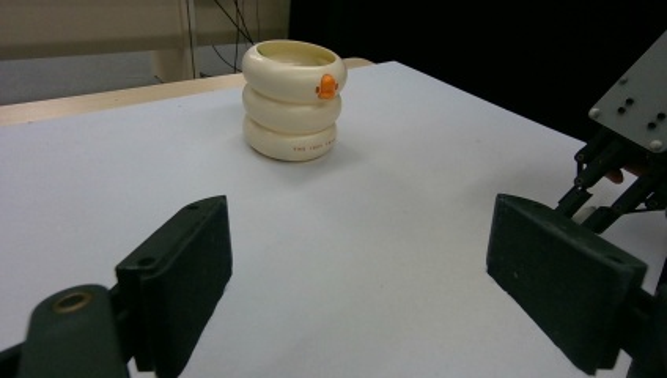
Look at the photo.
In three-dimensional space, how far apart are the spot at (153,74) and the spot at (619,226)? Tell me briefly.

Just about 234.3 centimeters.

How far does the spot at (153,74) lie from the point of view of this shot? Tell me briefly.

It's about 208.0 centimeters away.

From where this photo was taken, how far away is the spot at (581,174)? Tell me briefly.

Close to 31.4 centimeters.

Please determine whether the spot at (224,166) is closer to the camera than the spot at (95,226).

no

